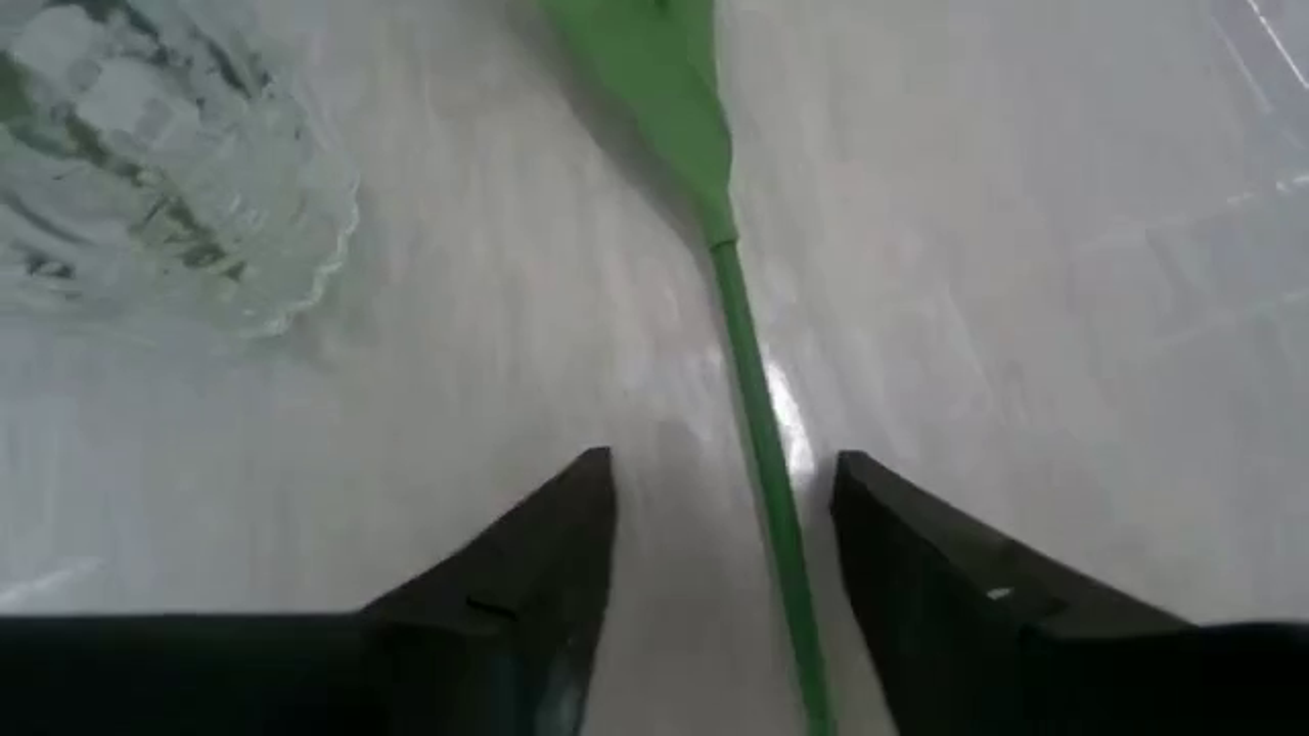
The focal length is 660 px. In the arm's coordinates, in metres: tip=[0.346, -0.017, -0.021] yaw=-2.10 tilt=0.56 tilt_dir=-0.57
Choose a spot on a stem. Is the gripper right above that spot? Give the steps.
Stem: at (761, 442)
Spot straight below the gripper: (728, 484)
Offset right in the image ≈ 0.003 m
Offset up in the image ≈ 0.005 m
Image right, in the arm's axes = (cos(yaw), sin(yaw)) = (cos(-2.10), sin(-2.10)) = (-0.505, -0.863)
Image up, in the arm's axes = (-sin(yaw), cos(yaw)) = (0.863, -0.505)
Move = offset right · image right + offset up · image up = 0.003 · (-0.505, -0.863) + 0.005 · (0.863, -0.505) = (0.003, -0.005) m
New position = tip + move = (0.346, -0.017) + (0.003, -0.005) = (0.349, -0.022) m
Distance to move = √(0.003² + (-0.005)²) = 0.006 m
Lined up (within 0.02 m)? 0.006 < 0.02, so yes
